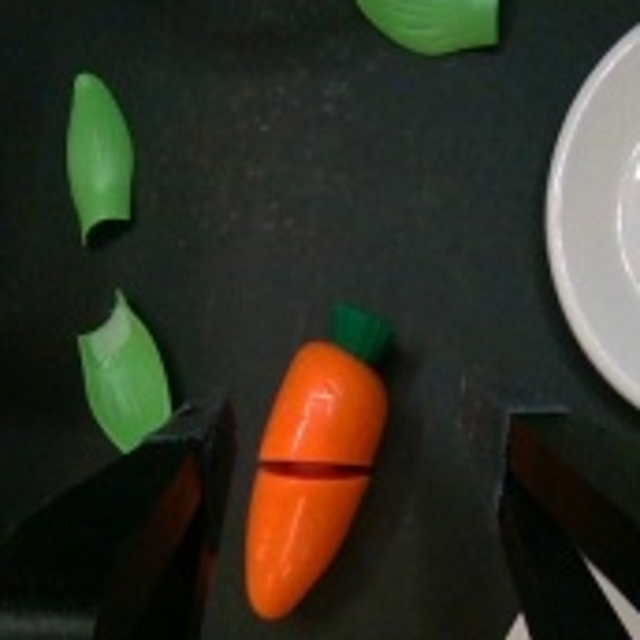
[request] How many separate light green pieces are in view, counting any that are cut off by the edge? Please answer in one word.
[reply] Three
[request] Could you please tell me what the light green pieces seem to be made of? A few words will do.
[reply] Thin, shiny plastic
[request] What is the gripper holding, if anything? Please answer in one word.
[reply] Nothing
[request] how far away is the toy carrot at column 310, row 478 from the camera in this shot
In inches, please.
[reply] Roughly 7.6 in
